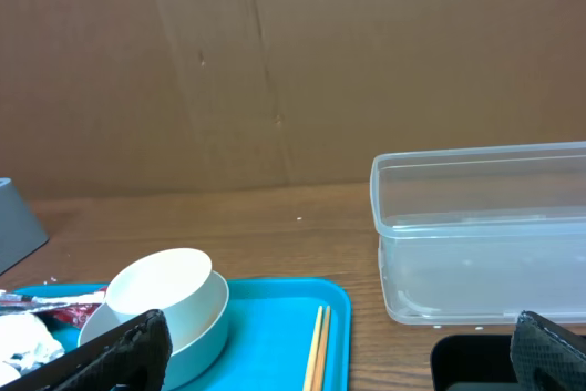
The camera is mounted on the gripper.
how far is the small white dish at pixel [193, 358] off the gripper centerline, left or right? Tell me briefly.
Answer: Approximately 11.6cm to the left.
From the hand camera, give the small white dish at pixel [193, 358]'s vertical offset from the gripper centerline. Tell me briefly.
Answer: Target offset 16.2cm down.
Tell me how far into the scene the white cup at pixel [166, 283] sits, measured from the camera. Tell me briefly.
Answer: 28.7cm.
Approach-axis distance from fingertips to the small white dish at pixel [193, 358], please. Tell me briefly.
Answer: 13.2cm ahead.
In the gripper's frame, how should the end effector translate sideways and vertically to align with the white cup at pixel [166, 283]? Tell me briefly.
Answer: It's 13.9cm to the left and 11.0cm down.
